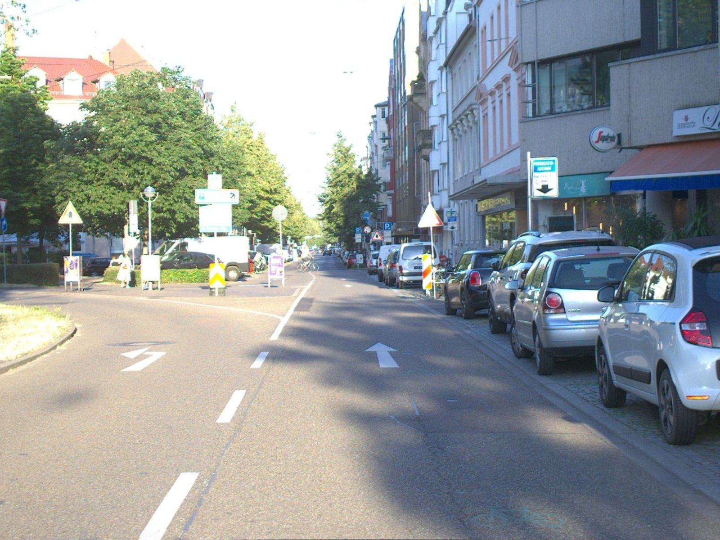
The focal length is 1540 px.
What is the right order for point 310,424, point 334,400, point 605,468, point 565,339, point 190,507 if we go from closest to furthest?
point 190,507, point 605,468, point 310,424, point 334,400, point 565,339

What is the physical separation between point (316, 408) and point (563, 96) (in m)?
38.8

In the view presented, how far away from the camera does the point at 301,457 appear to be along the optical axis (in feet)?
38.5

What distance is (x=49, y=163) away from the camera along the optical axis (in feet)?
257

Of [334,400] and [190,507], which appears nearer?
[190,507]

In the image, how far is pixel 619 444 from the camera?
40.9ft

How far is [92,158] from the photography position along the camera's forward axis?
231 ft

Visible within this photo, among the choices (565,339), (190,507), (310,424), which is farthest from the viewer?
(565,339)

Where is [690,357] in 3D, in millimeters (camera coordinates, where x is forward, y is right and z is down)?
(11609, 2480, 652)

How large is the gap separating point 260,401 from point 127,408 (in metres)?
1.37

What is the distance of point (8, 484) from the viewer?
10.3 metres

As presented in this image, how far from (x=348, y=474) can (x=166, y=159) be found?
6067 centimetres

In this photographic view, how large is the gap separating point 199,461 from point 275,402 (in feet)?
14.4

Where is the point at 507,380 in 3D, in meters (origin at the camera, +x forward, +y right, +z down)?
(18.14, 1.73, 1.29)

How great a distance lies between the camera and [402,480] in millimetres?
10484

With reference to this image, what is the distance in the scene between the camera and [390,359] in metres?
21.4

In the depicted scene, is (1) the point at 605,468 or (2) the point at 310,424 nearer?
(1) the point at 605,468

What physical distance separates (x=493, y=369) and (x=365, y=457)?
8.34 m

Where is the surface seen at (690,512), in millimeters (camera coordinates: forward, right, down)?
(9197, 1970, 1432)

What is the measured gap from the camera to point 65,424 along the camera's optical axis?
13980 mm

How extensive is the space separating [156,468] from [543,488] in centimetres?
278

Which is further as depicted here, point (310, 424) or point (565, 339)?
point (565, 339)

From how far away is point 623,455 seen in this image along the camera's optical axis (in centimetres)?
1185
